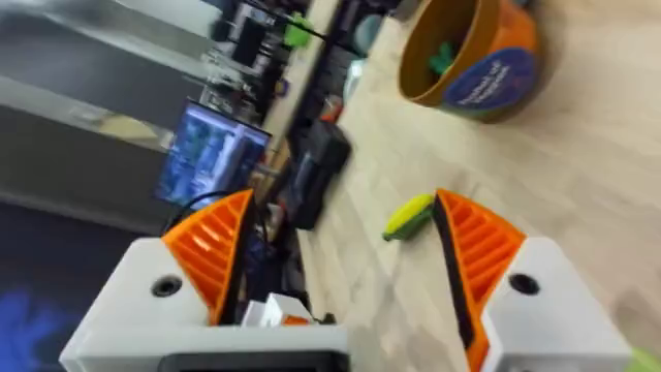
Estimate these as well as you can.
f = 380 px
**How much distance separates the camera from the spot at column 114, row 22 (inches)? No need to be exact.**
150 inches.

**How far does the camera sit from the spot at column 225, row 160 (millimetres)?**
1798 millimetres.

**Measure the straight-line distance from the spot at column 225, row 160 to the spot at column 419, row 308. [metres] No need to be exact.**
1.50 metres.

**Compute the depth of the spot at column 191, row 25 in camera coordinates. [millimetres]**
3987 millimetres.

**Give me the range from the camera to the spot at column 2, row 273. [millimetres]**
2880 millimetres.

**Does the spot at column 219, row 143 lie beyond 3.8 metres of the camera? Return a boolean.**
False

